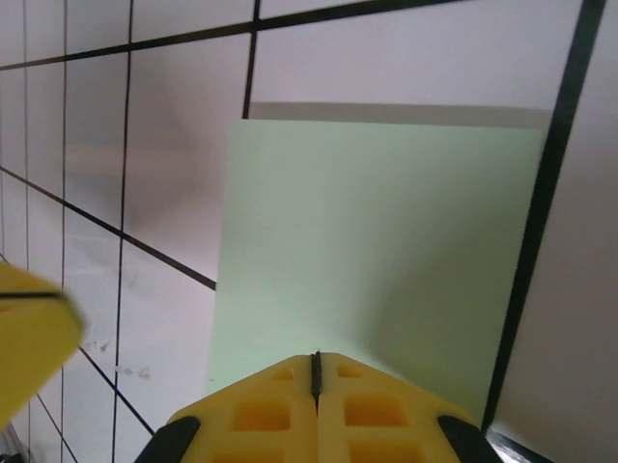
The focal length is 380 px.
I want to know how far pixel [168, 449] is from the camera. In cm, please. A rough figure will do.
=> That's 6 centimeters.
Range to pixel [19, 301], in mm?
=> Depth: 100 millimeters.
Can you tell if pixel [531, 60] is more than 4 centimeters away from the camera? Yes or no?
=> yes
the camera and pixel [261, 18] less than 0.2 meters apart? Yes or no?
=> yes
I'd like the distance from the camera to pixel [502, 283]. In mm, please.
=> Pixel [502, 283] sits about 86 millimeters away.
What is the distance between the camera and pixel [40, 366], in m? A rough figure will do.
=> Its depth is about 0.10 meters.
